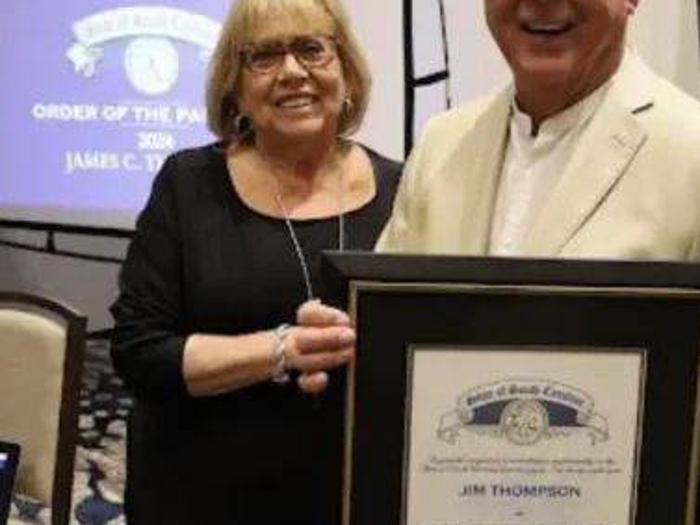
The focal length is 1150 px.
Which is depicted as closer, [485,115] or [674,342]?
[674,342]

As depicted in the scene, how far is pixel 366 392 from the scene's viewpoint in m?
0.97

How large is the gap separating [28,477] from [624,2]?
1973 mm

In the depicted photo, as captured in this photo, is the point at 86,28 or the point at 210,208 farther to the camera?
the point at 86,28

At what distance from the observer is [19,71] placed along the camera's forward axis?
14.7 feet

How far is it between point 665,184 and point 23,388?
194cm

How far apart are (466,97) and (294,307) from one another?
6.53 ft

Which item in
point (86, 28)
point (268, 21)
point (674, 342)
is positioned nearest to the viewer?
point (674, 342)

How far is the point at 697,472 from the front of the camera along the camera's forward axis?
0.96 meters

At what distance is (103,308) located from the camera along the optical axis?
17.4ft

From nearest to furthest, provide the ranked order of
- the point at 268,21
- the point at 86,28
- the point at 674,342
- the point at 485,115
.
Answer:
1. the point at 674,342
2. the point at 485,115
3. the point at 268,21
4. the point at 86,28

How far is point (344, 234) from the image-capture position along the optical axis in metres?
1.65

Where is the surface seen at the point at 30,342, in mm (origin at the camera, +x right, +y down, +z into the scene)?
(-714, 179, 2589)

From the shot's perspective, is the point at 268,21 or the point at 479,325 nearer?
the point at 479,325

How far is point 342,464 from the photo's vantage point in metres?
0.98

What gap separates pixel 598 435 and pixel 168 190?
86cm

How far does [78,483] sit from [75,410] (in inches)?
52.0

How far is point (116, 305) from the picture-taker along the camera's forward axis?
1587 millimetres

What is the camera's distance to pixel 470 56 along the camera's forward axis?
338 cm

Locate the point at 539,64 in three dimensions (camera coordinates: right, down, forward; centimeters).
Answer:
(17, -17, 100)

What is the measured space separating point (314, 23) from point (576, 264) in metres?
0.81

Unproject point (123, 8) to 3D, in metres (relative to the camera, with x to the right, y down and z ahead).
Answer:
(-0.81, -0.91, 4.18)

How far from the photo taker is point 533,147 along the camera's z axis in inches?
43.6
